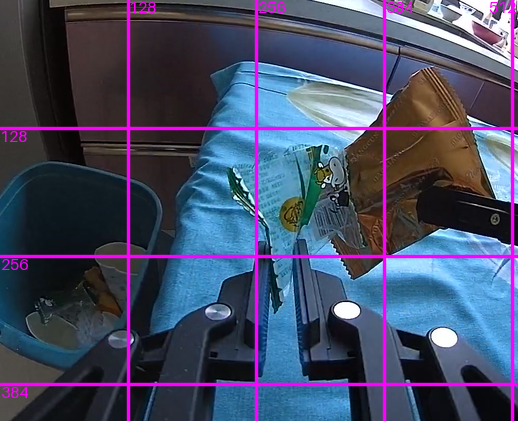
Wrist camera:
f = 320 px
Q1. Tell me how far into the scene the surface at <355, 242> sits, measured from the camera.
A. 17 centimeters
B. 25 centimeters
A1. A. 17 centimeters

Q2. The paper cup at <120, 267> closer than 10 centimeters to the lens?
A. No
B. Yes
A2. A. No

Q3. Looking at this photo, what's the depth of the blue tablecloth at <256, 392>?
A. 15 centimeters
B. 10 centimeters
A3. A. 15 centimeters

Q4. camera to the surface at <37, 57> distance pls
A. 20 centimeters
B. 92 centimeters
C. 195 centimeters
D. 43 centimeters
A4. D. 43 centimeters

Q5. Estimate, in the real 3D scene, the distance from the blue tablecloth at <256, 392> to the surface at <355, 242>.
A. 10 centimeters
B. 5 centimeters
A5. A. 10 centimeters

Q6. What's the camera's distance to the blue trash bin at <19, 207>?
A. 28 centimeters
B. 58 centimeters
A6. A. 28 centimeters

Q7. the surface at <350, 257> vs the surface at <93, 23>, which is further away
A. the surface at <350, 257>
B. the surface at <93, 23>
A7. B. the surface at <93, 23>

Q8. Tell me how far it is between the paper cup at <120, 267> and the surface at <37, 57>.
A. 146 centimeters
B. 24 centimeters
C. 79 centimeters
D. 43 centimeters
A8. D. 43 centimeters

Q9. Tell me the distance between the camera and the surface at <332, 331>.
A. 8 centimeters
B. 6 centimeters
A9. A. 8 centimeters

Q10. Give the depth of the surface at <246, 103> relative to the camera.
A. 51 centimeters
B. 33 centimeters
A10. B. 33 centimeters

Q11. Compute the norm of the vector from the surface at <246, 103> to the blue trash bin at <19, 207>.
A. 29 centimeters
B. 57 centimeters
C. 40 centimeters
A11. A. 29 centimeters

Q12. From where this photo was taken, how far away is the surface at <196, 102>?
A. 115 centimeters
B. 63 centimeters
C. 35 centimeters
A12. B. 63 centimeters

